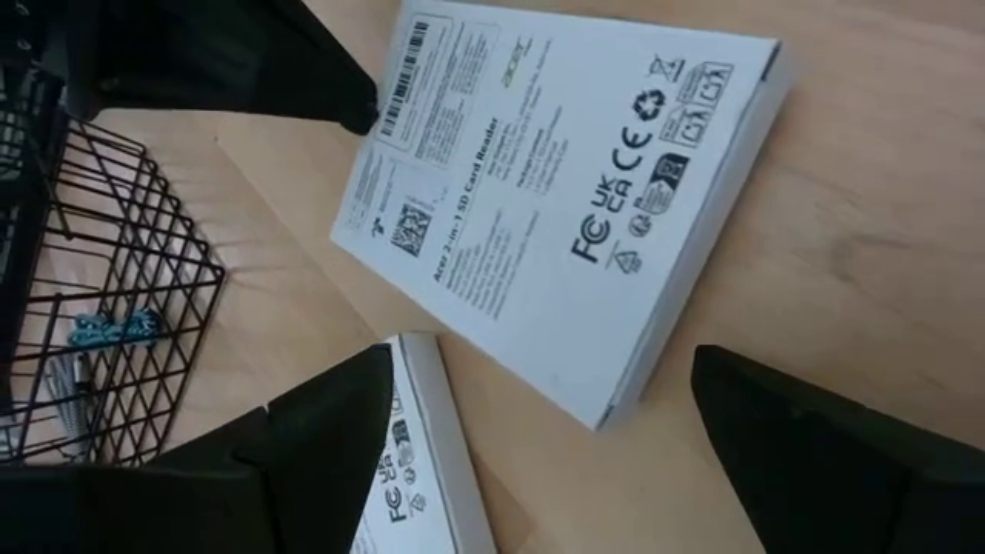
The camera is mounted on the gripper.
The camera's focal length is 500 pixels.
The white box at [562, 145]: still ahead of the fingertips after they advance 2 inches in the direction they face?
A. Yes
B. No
B
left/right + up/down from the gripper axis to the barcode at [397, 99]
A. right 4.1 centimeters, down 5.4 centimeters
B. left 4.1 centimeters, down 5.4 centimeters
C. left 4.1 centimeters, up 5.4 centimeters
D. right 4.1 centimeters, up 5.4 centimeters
C
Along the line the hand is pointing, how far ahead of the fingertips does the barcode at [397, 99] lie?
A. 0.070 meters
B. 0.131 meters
A
